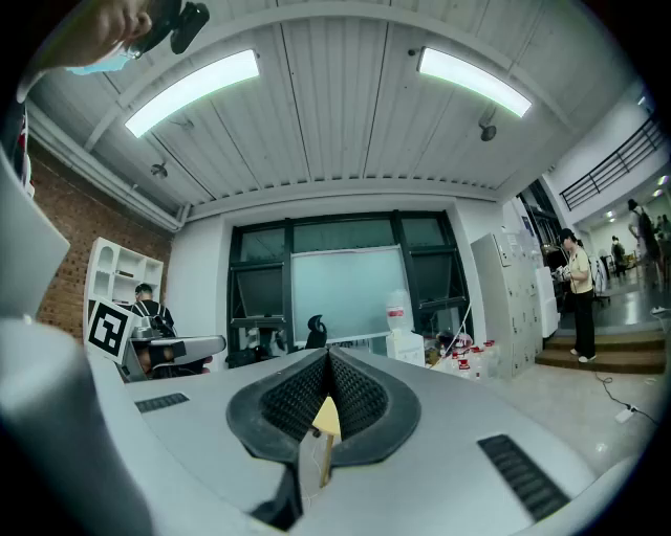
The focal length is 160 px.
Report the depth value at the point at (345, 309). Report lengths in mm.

Roughly 2068 millimeters.

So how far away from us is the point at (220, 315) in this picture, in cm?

Roughly 182.1 centimeters.

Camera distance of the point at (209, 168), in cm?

Roughly 146.6 centimeters.

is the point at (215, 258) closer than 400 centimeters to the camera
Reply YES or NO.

YES.

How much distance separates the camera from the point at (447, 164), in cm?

Roughly 167.6 centimeters.

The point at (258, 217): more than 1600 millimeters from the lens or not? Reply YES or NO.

YES.

